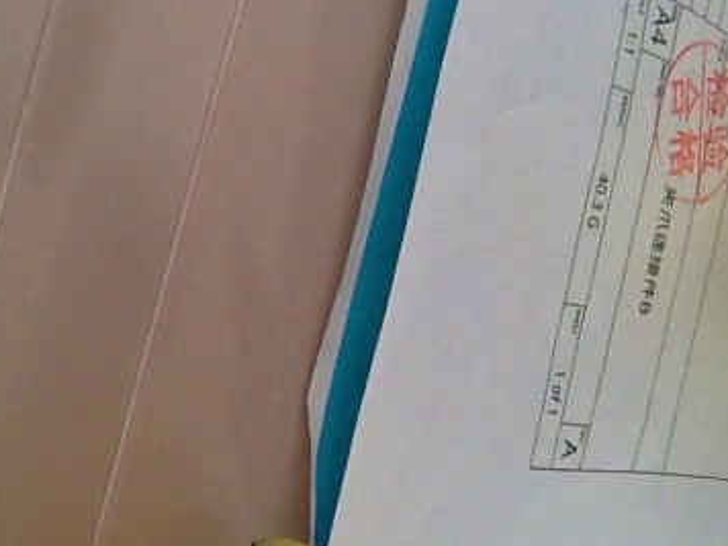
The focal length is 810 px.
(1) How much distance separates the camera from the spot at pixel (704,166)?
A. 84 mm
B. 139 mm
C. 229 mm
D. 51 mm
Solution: B.
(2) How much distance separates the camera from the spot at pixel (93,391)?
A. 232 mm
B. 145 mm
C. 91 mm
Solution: C.
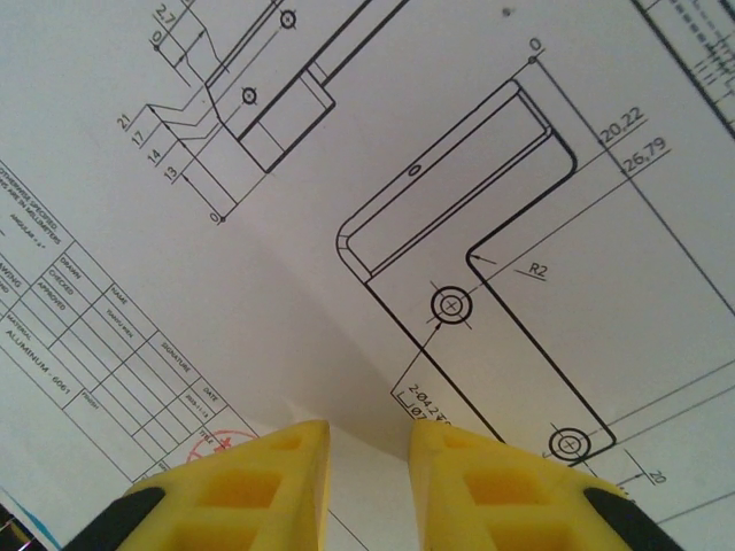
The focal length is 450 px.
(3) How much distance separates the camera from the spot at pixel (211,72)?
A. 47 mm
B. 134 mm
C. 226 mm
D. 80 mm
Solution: D.
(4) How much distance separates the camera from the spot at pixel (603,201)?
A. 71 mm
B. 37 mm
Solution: A.
